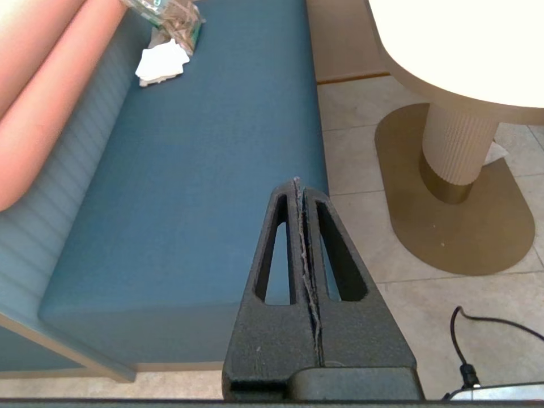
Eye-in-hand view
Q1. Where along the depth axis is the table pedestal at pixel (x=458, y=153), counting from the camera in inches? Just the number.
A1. 39.8

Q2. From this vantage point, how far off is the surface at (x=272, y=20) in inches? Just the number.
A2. 45.0

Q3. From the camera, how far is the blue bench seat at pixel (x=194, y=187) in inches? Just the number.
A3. 30.5

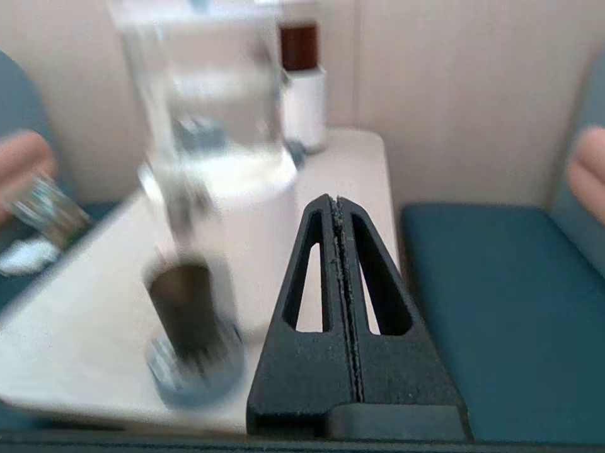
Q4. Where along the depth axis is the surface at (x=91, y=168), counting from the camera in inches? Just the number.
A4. 66.1

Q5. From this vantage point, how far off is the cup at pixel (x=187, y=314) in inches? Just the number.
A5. 18.5

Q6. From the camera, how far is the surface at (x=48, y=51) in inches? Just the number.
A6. 56.9

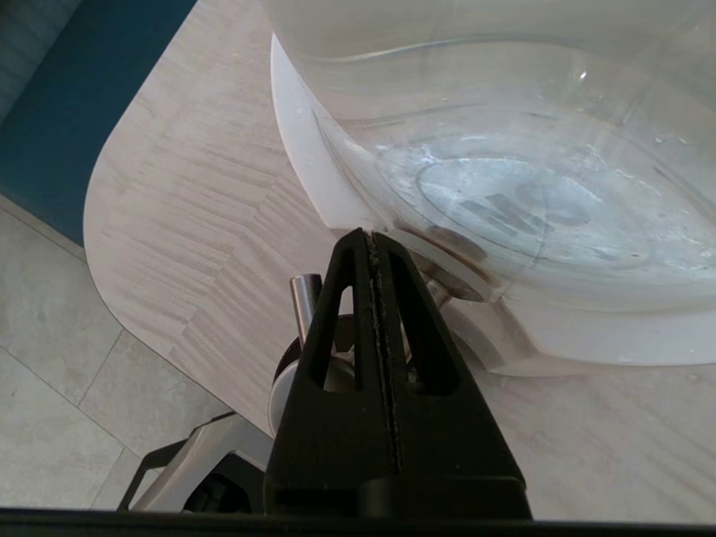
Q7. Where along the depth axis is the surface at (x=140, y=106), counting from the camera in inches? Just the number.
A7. 18.3

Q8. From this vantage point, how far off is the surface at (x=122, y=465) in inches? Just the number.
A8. 46.4

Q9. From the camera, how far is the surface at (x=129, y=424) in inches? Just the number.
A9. 47.2

